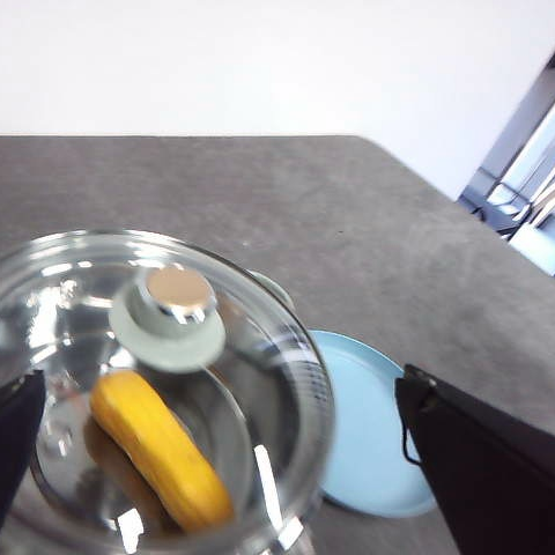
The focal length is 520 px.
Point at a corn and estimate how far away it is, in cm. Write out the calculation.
Position in the image: (161, 445)
Edges: (137, 469), (186, 430)
Span in the image = √((186 - 137)² + (469 - 430)²) = 63 px
Real span ≈ 4.1 cm
Distance = focal length · real span / span in the image = 520 · 4.1 / 63 = 33.8 cm
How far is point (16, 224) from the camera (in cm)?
59.4
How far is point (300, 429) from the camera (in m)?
0.334
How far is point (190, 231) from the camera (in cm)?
68.5
